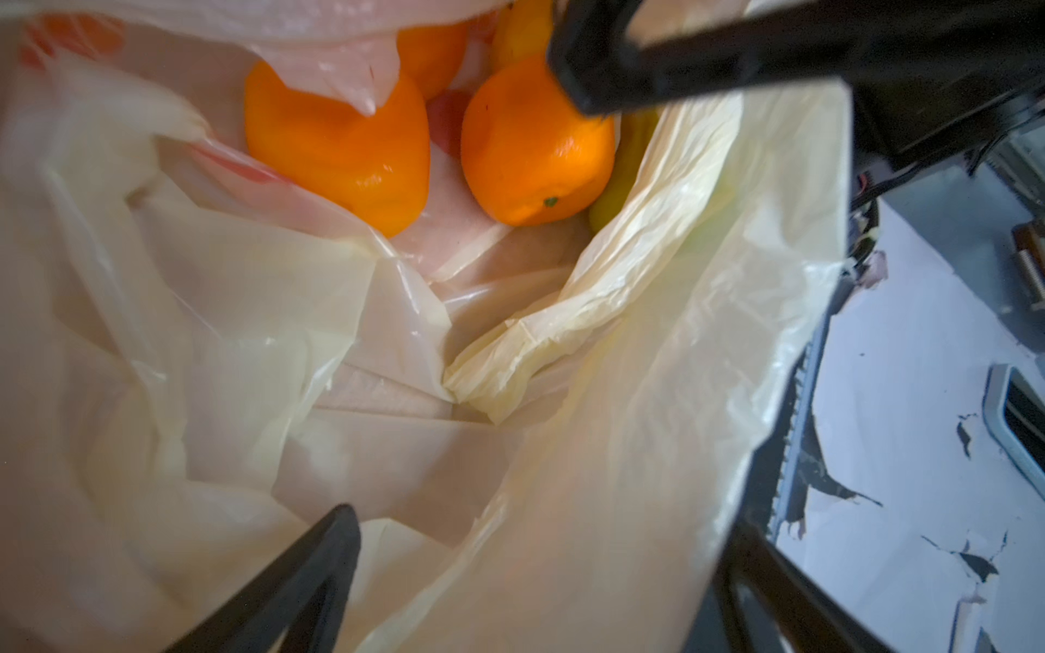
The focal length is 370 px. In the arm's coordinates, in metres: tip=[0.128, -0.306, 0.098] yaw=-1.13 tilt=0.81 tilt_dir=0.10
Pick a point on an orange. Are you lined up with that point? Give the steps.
Orange: at (535, 151)
Where the gripper would land if it went straight down: (467, 483)
Error right in the picture ≈ 0.011 m
Error up in the picture ≈ 0.125 m
Picture right, in the arm's axes = (cos(yaw), sin(yaw)) = (cos(-1.13), sin(-1.13)) = (0.427, -0.904)
Picture up, in the arm's axes = (-sin(yaw), cos(yaw)) = (0.904, 0.427)
Move = error right × picture right + error up × picture up = 0.011 × (0.427, -0.904) + 0.125 × (0.904, 0.427) = (0.118, 0.043) m
New position = tip + move = (0.128, -0.306) + (0.118, 0.043) = (0.246, -0.263) m
Length of the move = √(0.118² + 0.043²) = 0.126 m
Lined up (within 0.02 m)? 0.126 ≥ 0.02, so no
